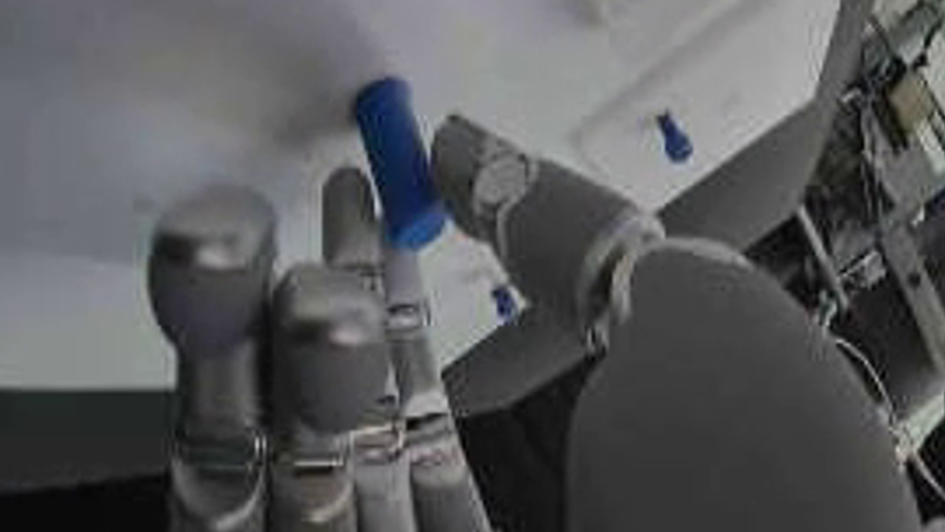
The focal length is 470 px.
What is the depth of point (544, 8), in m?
0.14
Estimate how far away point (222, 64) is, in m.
0.10
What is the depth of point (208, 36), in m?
0.09
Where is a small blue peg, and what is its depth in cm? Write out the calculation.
Position in the image: (400, 162)
Opposite edges: (376, 80), (422, 245)
Span in pixels = √((422 - 376)² + (245 - 80)²) = 171 px
Real span ≈ 4.3 cm
Depth = focal length · real span / span in pixels = 470 · 4.3 / 171 = 11.8 cm
